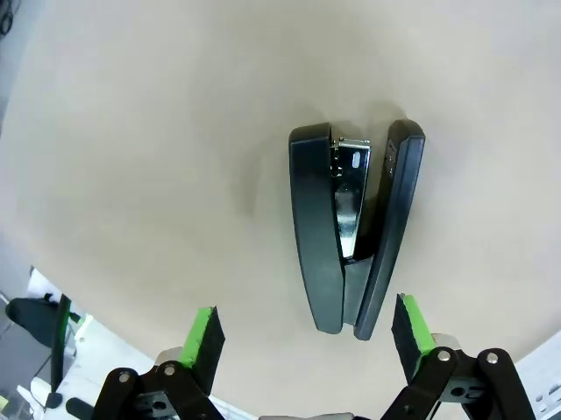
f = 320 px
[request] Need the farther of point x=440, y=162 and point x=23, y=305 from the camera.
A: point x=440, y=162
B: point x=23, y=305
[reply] B
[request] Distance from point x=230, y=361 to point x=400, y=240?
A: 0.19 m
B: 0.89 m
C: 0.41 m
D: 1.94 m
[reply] A
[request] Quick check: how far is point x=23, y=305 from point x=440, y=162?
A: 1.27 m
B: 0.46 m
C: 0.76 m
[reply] A
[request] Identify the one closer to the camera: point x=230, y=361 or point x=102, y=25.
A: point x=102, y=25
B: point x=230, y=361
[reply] A
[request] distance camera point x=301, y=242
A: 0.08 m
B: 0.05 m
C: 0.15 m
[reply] C
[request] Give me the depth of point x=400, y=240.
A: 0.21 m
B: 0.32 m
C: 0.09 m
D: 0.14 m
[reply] D
